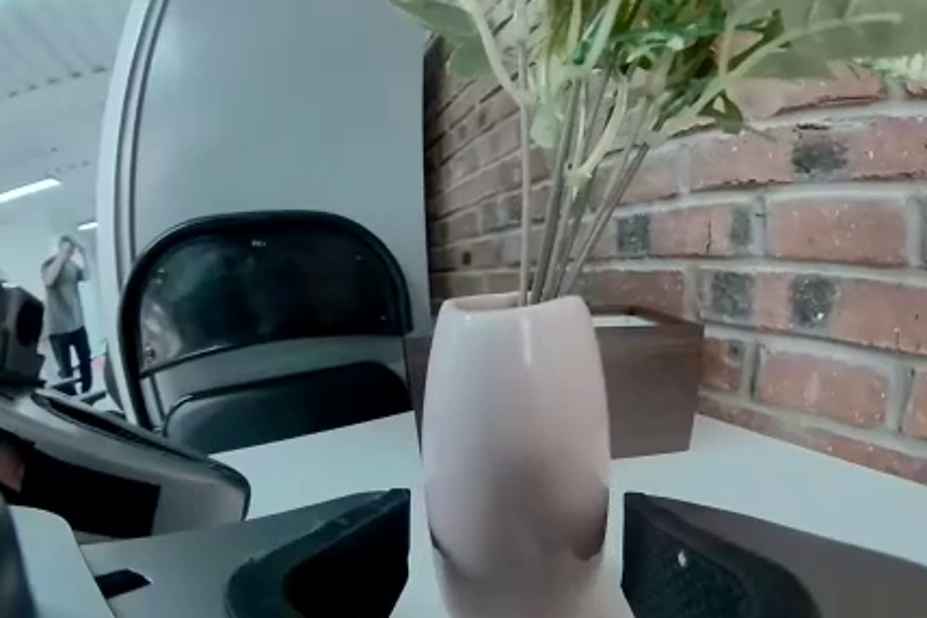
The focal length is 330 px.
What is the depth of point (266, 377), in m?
0.437
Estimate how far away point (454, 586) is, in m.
0.078
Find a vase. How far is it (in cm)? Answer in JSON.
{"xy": [517, 431], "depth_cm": 6.6}
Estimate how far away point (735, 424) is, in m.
0.245
